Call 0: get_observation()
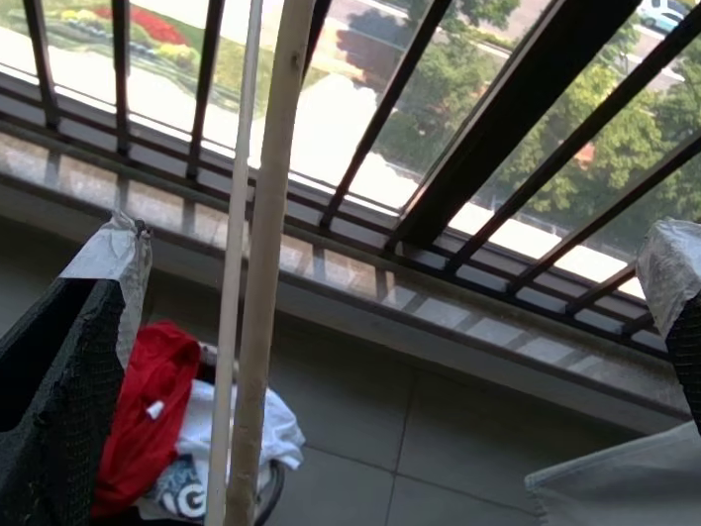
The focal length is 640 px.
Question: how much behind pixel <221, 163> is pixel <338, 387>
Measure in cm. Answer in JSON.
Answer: {"value_cm": 22.2}

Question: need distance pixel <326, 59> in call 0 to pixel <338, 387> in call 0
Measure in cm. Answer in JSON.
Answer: {"value_cm": 72.4}

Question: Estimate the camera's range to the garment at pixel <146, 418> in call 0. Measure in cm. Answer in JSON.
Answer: {"value_cm": 87.3}

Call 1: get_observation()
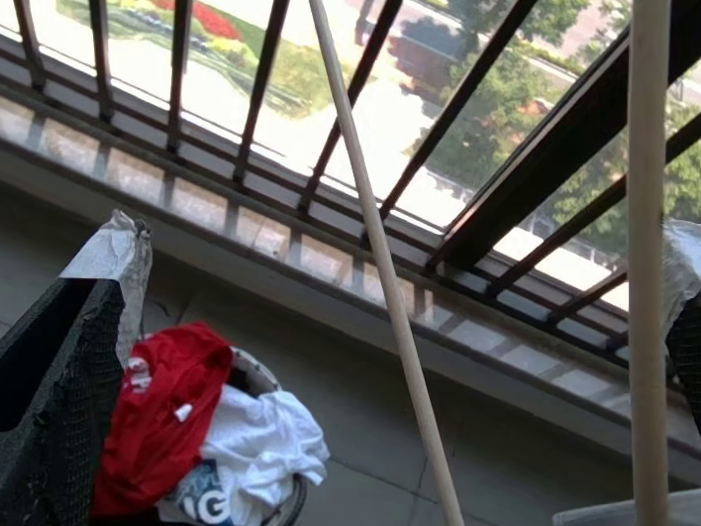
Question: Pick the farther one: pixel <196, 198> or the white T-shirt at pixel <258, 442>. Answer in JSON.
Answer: {"value": "pixel <196, 198>"}

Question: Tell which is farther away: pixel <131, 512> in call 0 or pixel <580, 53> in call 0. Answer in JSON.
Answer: {"value": "pixel <131, 512> in call 0"}

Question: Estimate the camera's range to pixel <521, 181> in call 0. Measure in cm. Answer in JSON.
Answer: {"value_cm": 99.5}

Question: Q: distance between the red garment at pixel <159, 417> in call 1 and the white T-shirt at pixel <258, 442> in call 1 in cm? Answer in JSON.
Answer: {"value_cm": 15.3}

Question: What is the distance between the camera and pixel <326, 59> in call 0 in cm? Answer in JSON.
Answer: {"value_cm": 87.3}

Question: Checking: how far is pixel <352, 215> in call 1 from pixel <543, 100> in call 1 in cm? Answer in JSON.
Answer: {"value_cm": 43.1}

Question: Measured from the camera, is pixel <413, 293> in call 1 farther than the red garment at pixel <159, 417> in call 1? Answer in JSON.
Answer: {"value": true}

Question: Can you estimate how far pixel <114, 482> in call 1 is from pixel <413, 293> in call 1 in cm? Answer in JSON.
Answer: {"value_cm": 59.0}

